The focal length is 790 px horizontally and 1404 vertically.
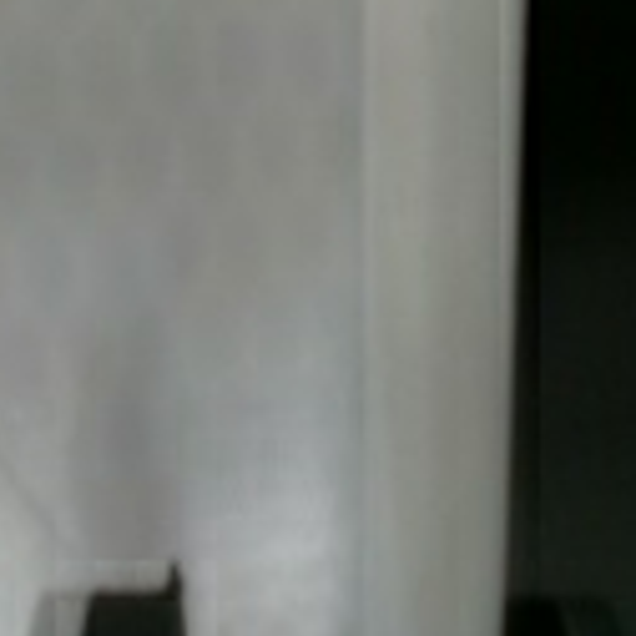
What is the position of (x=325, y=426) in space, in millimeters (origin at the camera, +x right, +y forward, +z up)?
(1, 79, -6)

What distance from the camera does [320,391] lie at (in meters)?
0.08

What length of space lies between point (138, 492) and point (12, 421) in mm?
12

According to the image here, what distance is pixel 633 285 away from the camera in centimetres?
8.1

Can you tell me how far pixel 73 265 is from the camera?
72 millimetres

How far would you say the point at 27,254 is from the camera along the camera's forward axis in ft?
0.23

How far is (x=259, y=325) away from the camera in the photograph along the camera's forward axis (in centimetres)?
7.6

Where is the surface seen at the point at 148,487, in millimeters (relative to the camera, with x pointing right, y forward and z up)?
(-16, 77, -9)

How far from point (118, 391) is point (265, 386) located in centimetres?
1.4

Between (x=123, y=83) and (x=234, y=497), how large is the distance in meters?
0.03

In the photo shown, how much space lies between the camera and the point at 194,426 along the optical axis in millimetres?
77

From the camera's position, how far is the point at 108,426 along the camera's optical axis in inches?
2.96

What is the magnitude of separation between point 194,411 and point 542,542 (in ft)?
0.12

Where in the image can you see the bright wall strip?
(451, 179)

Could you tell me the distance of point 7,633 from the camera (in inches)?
3.07
